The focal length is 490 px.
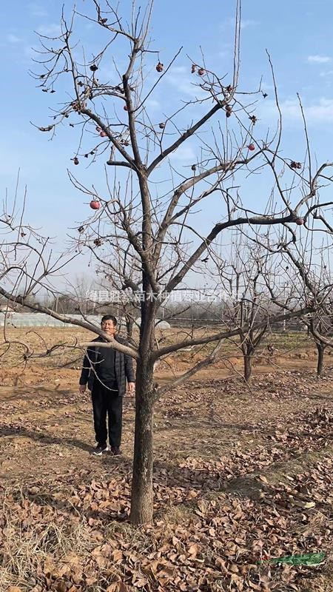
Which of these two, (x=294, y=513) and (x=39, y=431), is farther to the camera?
(x=39, y=431)

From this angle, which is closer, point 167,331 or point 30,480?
point 30,480

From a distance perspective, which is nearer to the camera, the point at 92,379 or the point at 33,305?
the point at 33,305

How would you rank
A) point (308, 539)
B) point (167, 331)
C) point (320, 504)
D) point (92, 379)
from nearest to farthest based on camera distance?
point (308, 539)
point (320, 504)
point (92, 379)
point (167, 331)

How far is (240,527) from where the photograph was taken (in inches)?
162

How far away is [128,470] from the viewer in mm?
5562

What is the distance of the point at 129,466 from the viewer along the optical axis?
5.71 metres

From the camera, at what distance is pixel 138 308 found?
4.65 m

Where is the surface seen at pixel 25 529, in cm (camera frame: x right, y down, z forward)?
(-110, 182, 384)

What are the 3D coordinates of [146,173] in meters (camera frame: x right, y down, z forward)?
(-0.16, -1.01, 4.05)

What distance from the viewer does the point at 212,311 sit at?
555cm

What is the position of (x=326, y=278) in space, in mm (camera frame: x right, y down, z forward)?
(2571, -279, 7891)

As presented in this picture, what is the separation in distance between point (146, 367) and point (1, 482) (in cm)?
244

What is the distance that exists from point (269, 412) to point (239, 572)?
18.6 ft

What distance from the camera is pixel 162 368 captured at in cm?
1547

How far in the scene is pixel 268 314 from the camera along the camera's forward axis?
12.5 feet

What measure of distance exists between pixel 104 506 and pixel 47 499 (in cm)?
56

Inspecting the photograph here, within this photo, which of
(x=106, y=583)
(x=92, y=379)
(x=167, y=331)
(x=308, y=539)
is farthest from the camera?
(x=167, y=331)

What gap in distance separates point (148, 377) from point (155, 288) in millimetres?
713

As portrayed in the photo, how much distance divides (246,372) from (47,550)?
7.98m

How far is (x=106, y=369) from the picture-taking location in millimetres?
6219

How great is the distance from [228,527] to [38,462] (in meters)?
2.73

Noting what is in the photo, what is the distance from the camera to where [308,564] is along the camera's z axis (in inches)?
136
